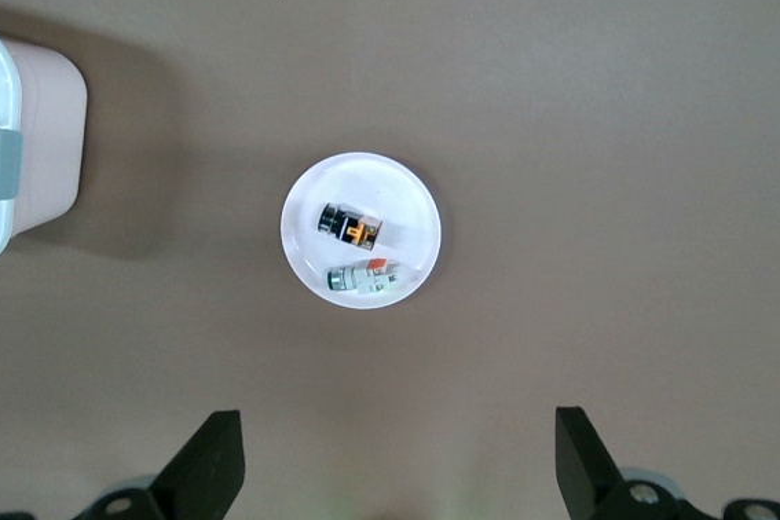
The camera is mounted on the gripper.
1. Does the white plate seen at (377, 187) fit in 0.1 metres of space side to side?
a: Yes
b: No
b
